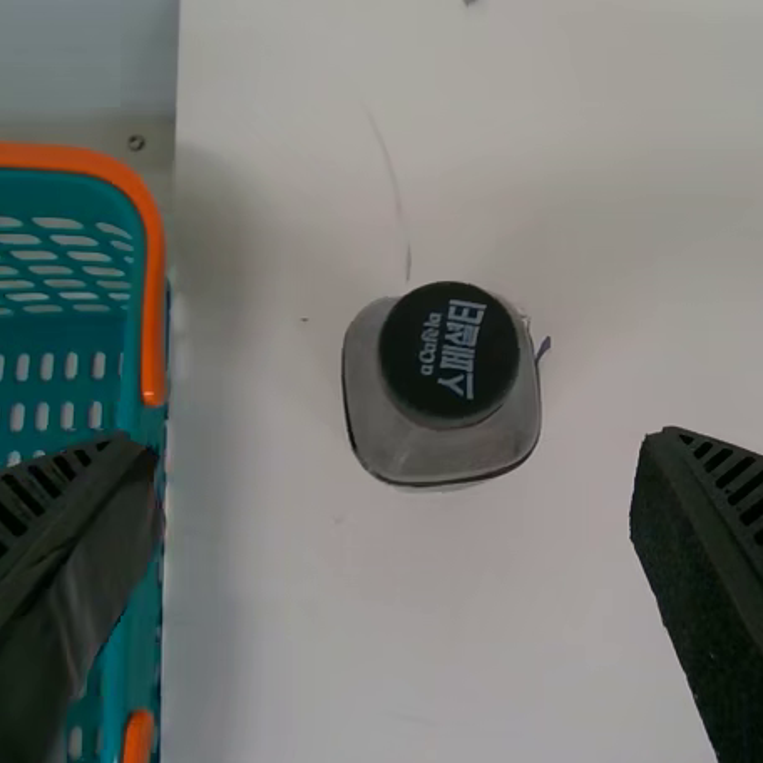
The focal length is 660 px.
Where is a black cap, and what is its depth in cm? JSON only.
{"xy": [447, 342], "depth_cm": 17.7}
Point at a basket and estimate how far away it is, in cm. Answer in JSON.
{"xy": [37, 285], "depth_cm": 42.3}
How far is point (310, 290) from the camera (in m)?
0.351
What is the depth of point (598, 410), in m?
0.347
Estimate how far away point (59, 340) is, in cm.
48.0
